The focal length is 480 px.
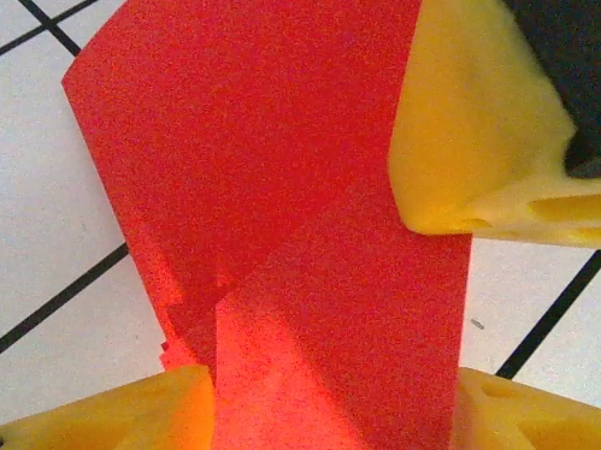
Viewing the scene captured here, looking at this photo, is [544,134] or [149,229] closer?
[544,134]

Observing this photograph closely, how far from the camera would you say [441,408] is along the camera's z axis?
3.13 inches

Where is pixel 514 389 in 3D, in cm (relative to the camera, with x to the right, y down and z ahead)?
(3.6, 2.8, 7.9)

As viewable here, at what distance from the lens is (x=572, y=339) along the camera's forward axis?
0.416ft

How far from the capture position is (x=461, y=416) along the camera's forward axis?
8.0 centimetres

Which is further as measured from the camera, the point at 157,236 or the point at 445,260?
the point at 157,236

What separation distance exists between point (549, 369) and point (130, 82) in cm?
15.6

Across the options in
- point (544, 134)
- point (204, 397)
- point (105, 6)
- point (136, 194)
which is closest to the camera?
point (544, 134)

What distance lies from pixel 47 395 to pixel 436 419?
10.1 centimetres

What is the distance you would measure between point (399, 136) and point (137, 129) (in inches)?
4.20

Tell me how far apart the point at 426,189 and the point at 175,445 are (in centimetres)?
5.5

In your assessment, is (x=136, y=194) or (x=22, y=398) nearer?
(x=22, y=398)

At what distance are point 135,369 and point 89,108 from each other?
0.091 metres

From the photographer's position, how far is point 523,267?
13.6 cm

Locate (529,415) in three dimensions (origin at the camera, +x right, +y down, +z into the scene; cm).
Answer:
(3.4, 2.9, 7.0)

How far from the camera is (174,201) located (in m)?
0.144

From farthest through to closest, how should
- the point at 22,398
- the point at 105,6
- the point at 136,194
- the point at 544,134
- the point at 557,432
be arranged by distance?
the point at 105,6
the point at 136,194
the point at 22,398
the point at 557,432
the point at 544,134

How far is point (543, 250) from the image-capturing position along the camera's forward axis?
5.43 inches

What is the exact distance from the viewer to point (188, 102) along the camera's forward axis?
152 millimetres

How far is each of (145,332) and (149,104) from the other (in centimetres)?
7.3

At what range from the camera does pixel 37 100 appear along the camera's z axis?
0.169 m

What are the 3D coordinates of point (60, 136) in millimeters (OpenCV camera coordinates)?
(-81, -30, 162)

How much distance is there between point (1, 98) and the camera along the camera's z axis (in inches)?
6.70
